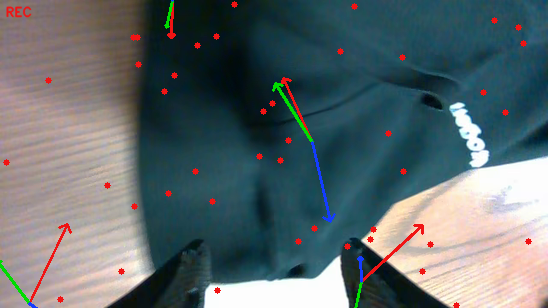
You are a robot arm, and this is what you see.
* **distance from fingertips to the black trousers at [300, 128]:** 0.088m
